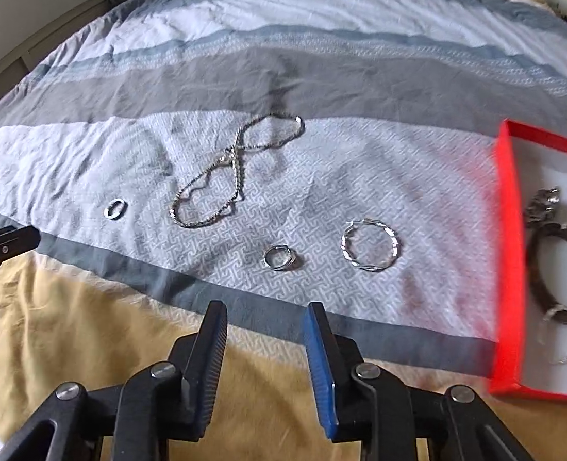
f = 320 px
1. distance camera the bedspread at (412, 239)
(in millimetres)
206 millimetres
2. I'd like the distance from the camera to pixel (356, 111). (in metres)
0.287 metres
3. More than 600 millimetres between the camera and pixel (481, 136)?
no
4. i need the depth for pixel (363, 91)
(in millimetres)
307 millimetres
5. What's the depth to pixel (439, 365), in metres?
0.158 metres
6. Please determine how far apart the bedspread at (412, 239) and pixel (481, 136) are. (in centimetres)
13.8 centimetres
